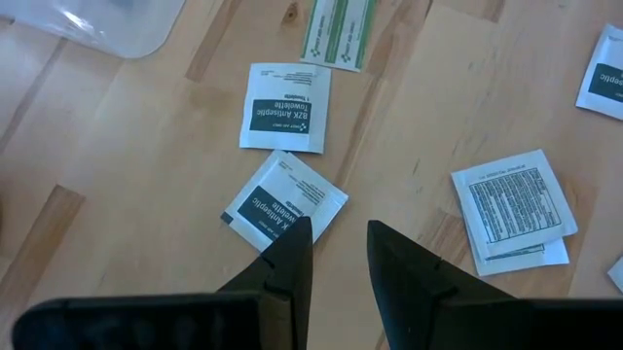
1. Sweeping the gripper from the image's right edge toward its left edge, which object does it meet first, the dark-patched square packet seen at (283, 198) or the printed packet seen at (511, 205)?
the printed packet
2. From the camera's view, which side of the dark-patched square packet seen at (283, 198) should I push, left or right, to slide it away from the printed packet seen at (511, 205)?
right
